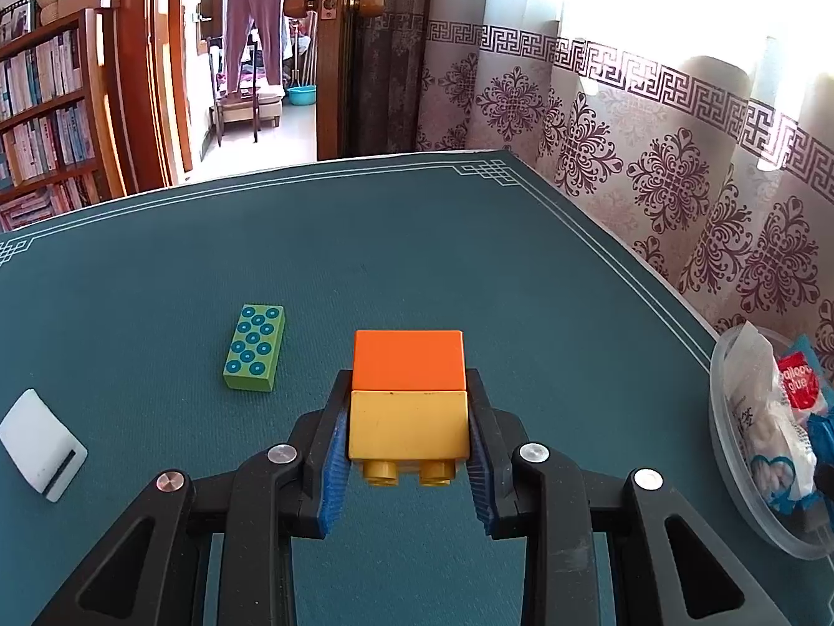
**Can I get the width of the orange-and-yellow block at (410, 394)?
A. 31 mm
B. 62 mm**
A

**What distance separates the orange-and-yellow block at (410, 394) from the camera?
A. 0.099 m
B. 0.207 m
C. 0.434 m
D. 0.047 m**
A

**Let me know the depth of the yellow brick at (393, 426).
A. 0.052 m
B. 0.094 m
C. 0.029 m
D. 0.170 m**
B

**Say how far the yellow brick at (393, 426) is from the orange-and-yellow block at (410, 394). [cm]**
1.0 cm

